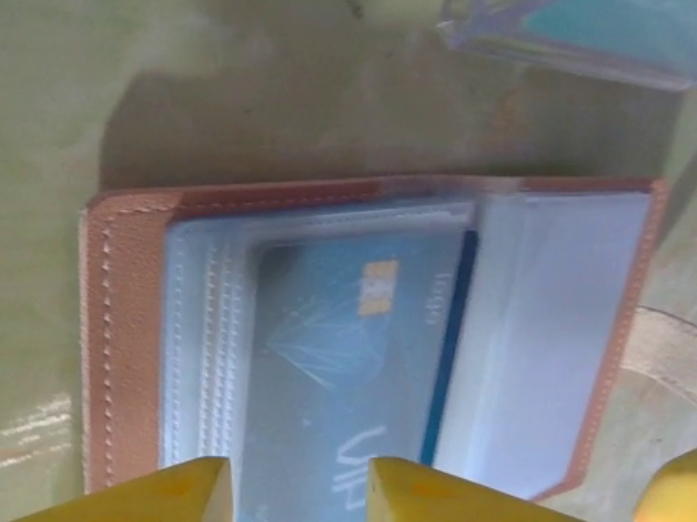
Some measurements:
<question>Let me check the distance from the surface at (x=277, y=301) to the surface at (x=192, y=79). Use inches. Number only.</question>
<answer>1.6</answer>
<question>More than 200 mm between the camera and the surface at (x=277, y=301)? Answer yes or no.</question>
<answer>no</answer>
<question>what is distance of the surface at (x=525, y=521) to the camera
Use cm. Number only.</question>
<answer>7.2</answer>
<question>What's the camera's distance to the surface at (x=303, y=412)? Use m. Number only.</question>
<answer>0.117</answer>
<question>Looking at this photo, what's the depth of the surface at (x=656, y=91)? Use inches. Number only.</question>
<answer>7.2</answer>
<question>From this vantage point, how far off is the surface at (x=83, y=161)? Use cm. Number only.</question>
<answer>8.9</answer>
